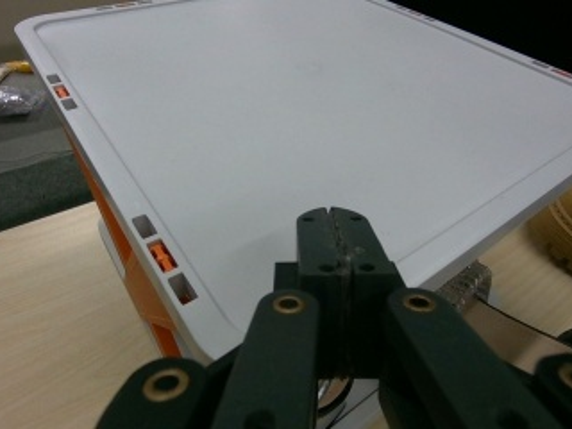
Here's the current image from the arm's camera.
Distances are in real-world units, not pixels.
The estimated distance from the spot at pixel [508, 174] to the spot at pixel [16, 100] is 1896 mm.
The estimated distance from the spot at pixel [424, 227] to the spot at pixel [224, 372] is 85 mm.
The estimated distance from the spot at pixel [269, 313] to the spot at pixel [506, 52] is 246 mm.
